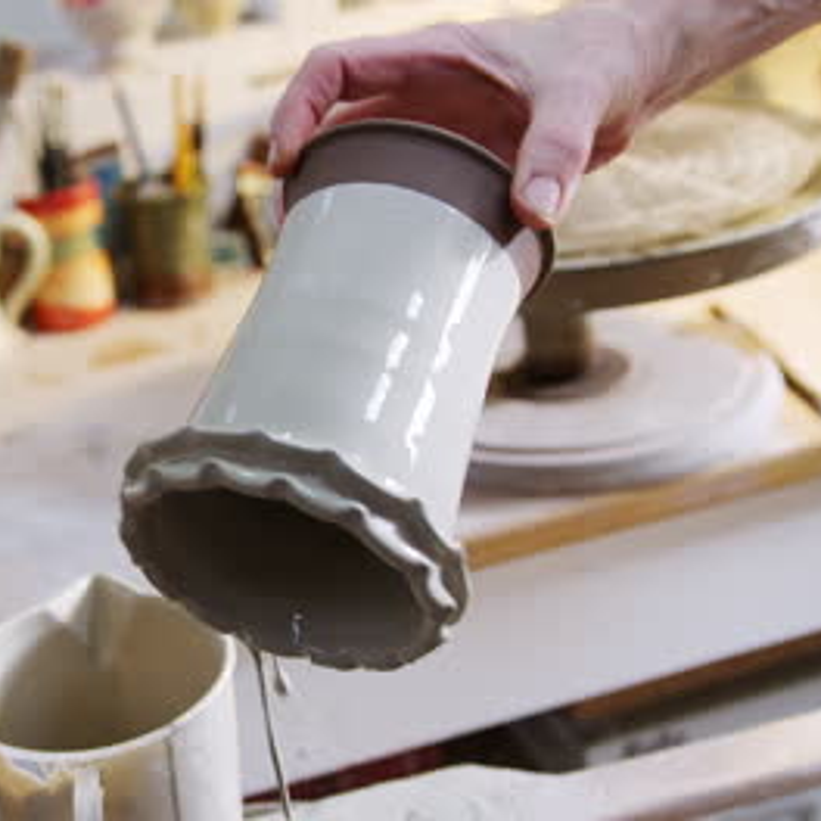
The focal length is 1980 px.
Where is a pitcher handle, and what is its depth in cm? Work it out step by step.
Position in the image: (32, 259)
Opposite edges: (13, 324), (26, 216)
Span in pixels = √((26 - 13)² + (324 - 216)²) = 109 px
True span ≈ 7.0 cm
Distance from the camera = focal length × true span / span in pixels = 1980 × 7.0 / 109 = 127.2 cm
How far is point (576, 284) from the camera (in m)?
0.983
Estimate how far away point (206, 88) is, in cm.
134.9
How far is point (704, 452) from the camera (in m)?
1.014
